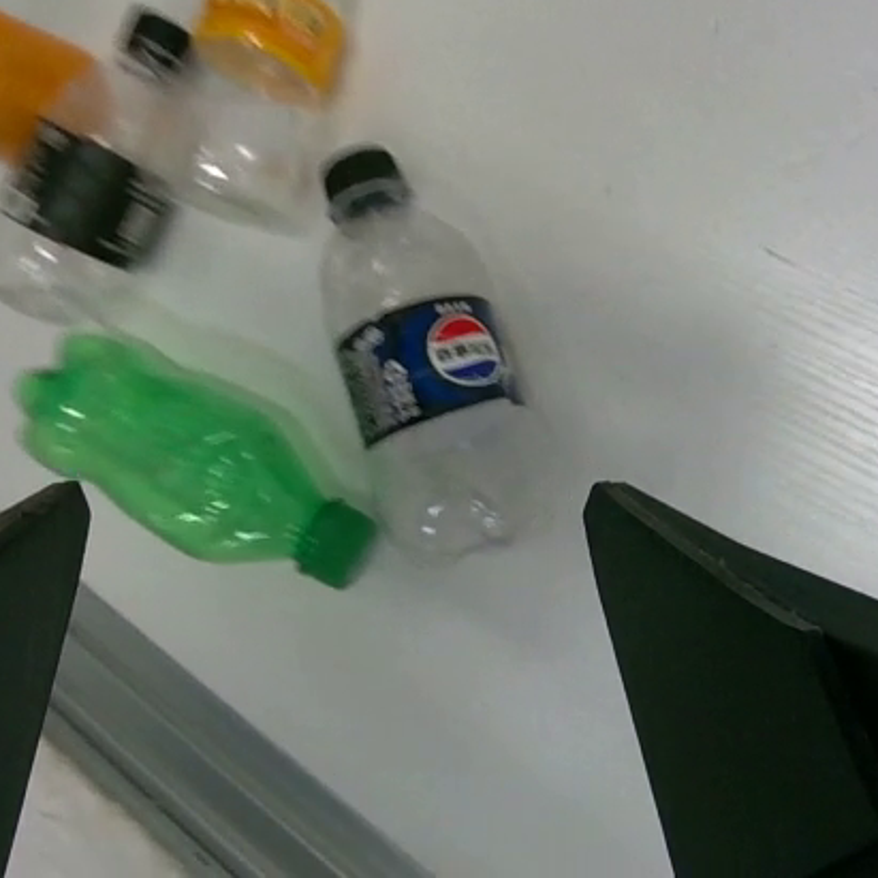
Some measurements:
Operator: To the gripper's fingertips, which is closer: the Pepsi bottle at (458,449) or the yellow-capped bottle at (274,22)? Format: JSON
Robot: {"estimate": "Pepsi bottle"}
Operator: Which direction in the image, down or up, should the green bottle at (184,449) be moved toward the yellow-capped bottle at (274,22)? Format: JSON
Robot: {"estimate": "up"}
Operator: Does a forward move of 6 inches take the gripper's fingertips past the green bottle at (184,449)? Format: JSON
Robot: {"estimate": true}
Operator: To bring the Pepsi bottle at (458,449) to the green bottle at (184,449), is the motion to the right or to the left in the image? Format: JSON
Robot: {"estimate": "left"}
